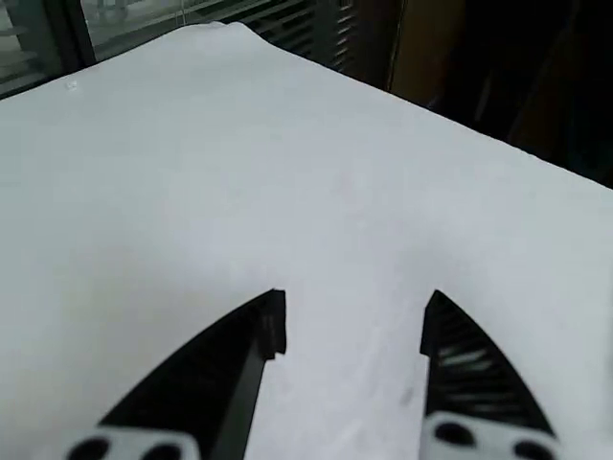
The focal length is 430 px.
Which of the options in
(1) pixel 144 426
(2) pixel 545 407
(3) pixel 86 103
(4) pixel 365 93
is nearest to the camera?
(1) pixel 144 426

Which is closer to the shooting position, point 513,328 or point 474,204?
point 513,328

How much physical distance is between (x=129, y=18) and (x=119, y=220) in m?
0.41

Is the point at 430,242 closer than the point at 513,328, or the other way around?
the point at 513,328

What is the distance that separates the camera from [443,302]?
0.12 metres

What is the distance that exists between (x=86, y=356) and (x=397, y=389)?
6.58 inches

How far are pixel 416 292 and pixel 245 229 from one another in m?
0.12

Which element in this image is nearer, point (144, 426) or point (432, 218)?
point (144, 426)

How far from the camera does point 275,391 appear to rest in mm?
228

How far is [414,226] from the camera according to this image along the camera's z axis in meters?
0.32

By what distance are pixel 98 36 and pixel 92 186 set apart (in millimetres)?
341

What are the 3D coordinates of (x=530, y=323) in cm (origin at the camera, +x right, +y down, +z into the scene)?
(14.0, 5.8, 27.2)

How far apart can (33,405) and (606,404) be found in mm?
304

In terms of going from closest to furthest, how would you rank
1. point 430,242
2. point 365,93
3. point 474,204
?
point 430,242 → point 474,204 → point 365,93

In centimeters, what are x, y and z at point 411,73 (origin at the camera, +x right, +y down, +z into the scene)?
(24.7, -37.0, 102.2)

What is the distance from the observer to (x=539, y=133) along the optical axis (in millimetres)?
1021

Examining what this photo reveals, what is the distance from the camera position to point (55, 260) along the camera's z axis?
268 mm

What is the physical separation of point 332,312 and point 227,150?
16.7 centimetres

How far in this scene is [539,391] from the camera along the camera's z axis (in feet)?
0.80

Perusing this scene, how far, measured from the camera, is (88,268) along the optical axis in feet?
0.87

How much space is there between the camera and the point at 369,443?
215mm

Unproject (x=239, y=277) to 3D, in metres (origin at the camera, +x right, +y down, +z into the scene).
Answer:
(-0.042, 0.030, 0.273)

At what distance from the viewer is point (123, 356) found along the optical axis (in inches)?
9.15
